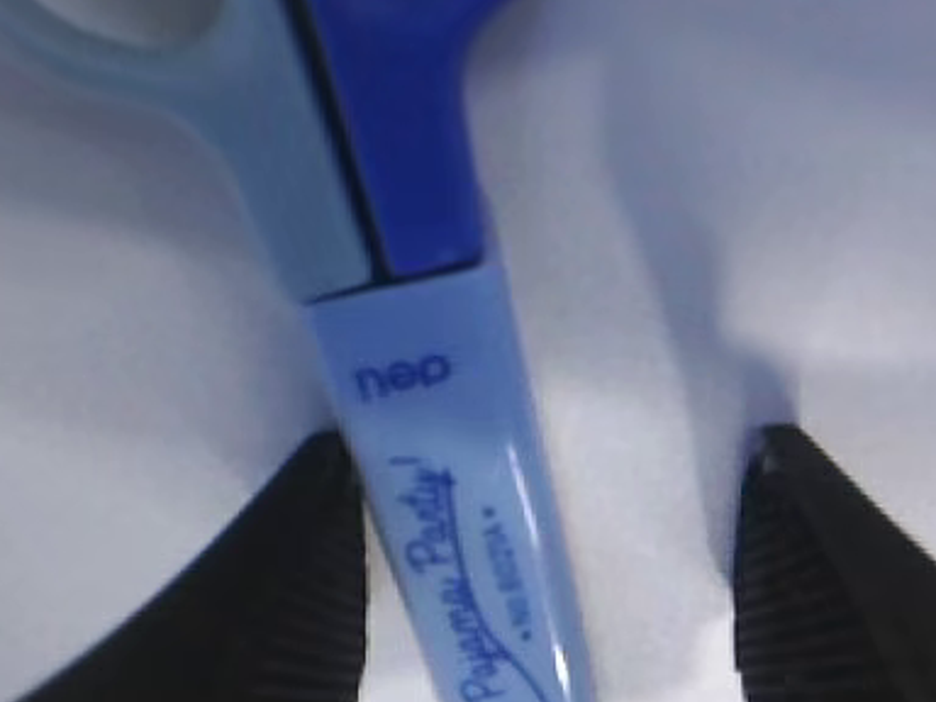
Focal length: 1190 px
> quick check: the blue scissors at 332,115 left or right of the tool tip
left
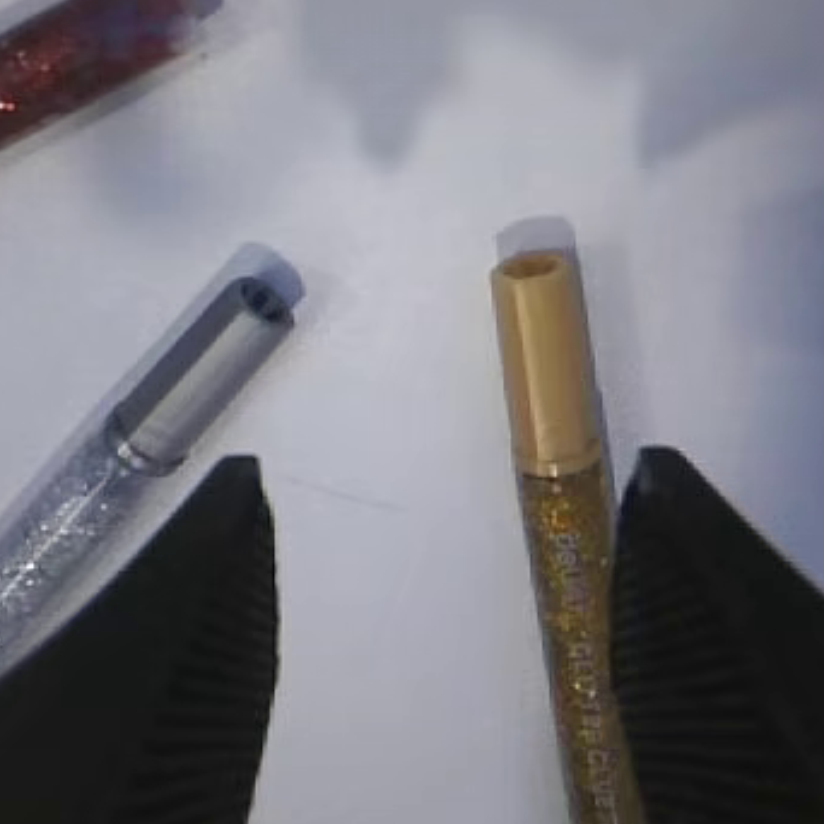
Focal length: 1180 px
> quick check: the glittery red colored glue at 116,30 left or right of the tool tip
left
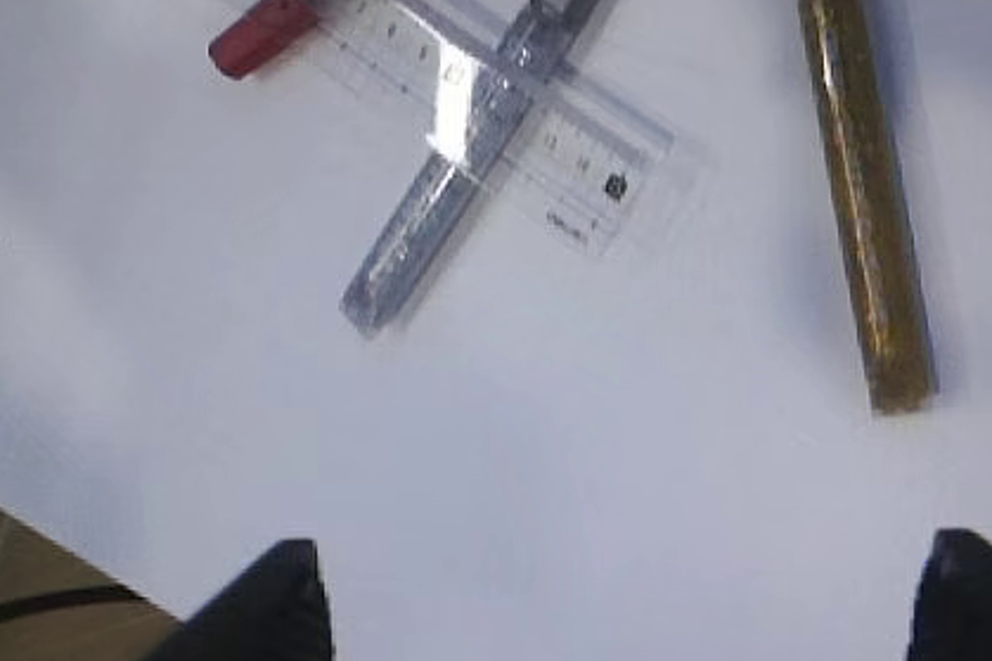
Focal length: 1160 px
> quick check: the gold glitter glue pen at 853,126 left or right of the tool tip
right
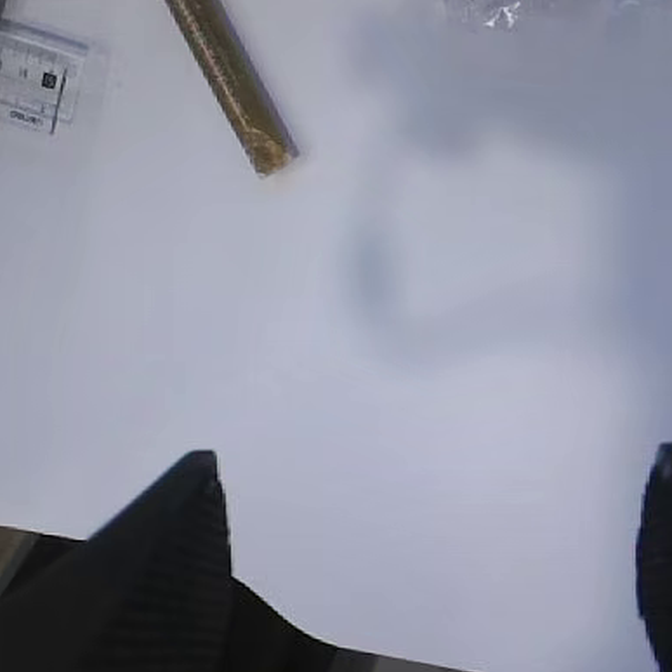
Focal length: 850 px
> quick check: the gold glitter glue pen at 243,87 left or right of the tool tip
left
